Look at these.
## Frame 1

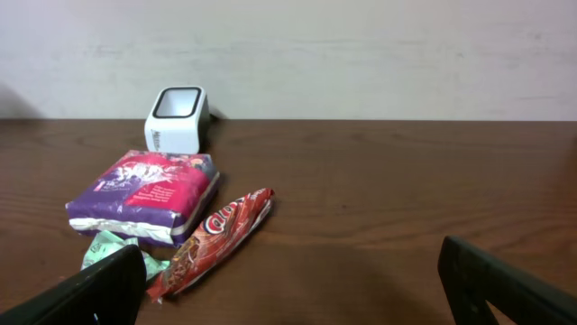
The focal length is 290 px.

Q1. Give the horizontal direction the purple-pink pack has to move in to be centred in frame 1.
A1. Right

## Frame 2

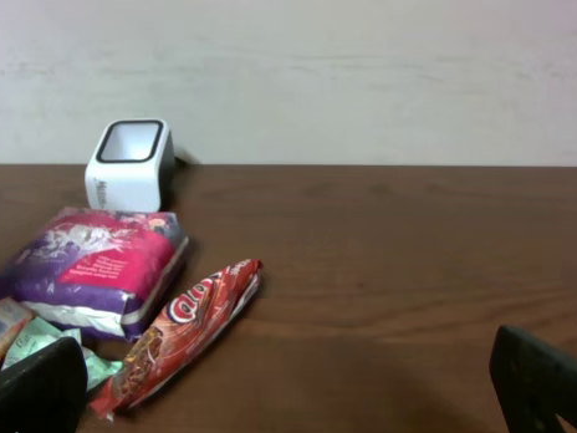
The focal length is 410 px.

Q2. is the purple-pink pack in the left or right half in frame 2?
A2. Left

